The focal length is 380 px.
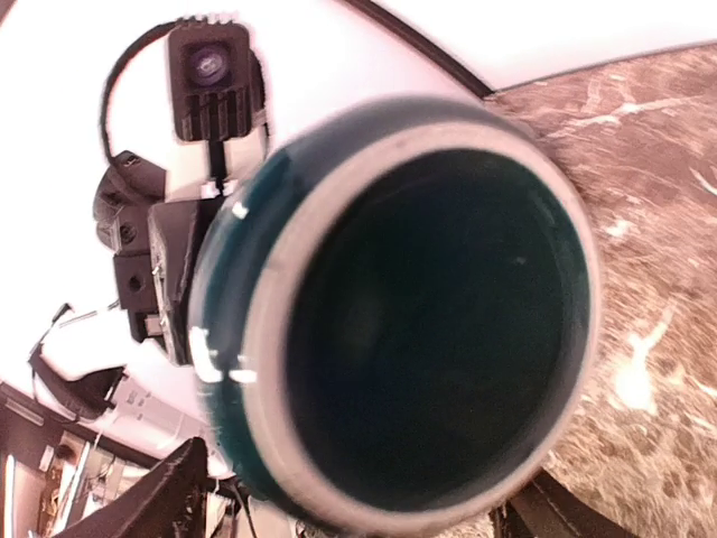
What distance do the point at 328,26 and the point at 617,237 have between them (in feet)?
1.947

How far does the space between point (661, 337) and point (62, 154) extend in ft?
2.758

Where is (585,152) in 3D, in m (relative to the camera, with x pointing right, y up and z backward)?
(0.273, 0.134, -0.370)

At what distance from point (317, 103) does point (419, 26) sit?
0.245 meters

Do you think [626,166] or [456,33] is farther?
[456,33]

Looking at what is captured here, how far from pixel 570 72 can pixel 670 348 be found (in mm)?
443

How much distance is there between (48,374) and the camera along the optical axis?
32.3cm

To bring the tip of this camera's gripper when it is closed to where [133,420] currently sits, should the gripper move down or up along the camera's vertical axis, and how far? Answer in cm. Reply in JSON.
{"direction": "down", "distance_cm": 13.4}

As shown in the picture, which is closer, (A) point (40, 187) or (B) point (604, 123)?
(B) point (604, 123)

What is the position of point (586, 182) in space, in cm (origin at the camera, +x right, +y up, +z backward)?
(25.8, 9.5, -35.4)

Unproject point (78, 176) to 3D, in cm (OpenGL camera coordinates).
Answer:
(-47.1, 16.3, -54.5)

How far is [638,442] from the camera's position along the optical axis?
0.198 m

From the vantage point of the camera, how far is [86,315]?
0.316 metres

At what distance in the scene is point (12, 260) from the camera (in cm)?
53.3

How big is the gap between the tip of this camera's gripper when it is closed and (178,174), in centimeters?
13.2

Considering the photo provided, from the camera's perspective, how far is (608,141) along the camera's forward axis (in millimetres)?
341

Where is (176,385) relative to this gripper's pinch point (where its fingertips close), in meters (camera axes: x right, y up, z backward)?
(-0.322, -0.164, -0.556)

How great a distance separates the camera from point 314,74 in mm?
621

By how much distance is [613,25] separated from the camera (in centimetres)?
33.3

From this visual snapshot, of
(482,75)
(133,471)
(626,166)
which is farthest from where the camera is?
(133,471)

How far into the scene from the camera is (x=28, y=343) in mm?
568

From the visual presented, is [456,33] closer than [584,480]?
No

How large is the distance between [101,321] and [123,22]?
0.556 m

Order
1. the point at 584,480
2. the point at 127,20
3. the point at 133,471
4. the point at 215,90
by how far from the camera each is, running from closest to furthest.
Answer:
the point at 215,90
the point at 584,480
the point at 127,20
the point at 133,471

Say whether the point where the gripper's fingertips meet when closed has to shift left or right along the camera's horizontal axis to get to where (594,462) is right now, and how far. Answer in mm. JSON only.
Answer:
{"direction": "right", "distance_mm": 183}

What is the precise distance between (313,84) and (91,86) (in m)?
0.404

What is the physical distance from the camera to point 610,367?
24.9cm
